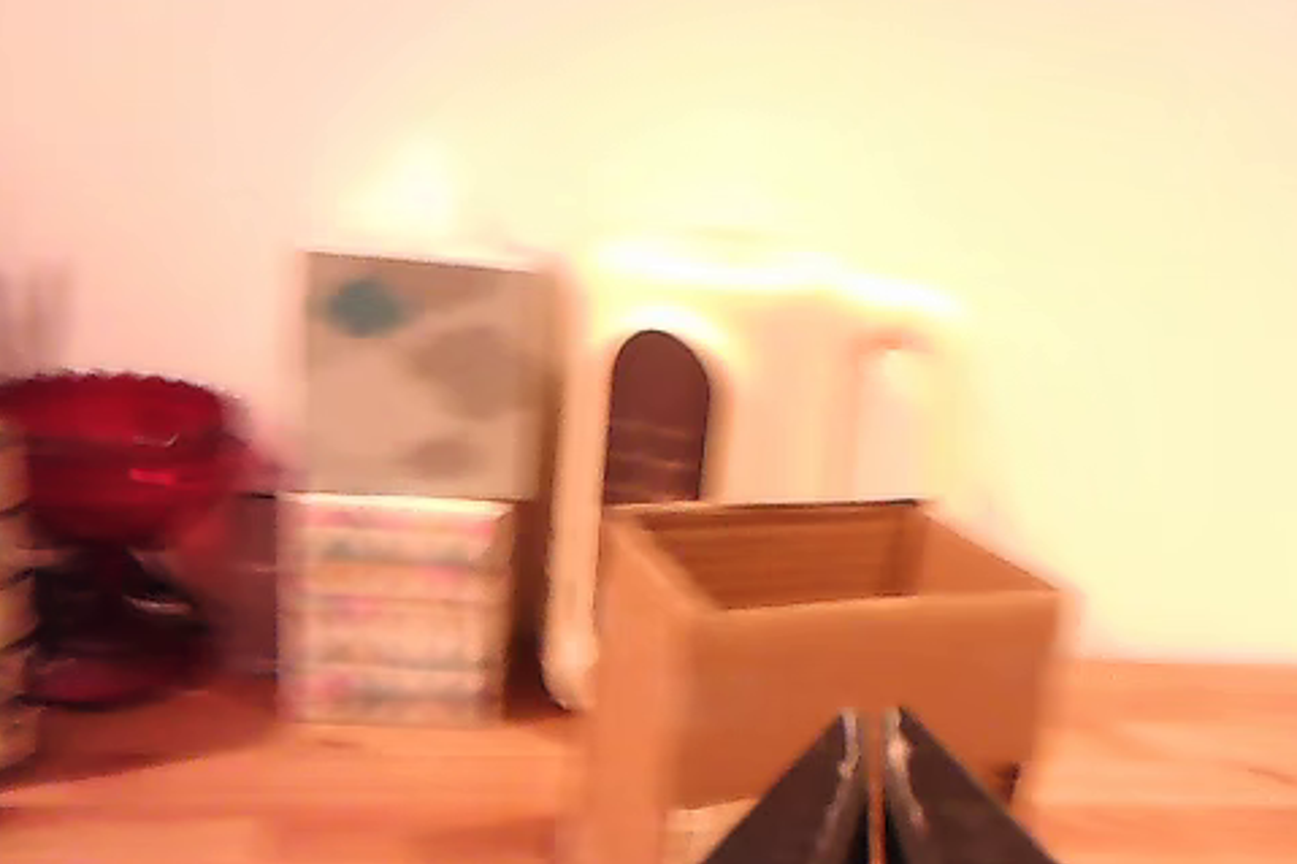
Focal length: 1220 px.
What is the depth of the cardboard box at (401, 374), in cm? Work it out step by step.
Actual size ≈ 11.4 cm
Endpoints: (304, 370), (542, 381)
Size in pixels = sqrt((542 - 304)^2 + (381 - 370)^2) = 238 px
Distance = focal length * actual size / size in pixels = 1220 * 11.4 / 238 = 58.4 cm
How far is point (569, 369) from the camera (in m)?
0.659
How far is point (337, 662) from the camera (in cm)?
63.2
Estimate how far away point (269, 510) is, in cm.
68.4
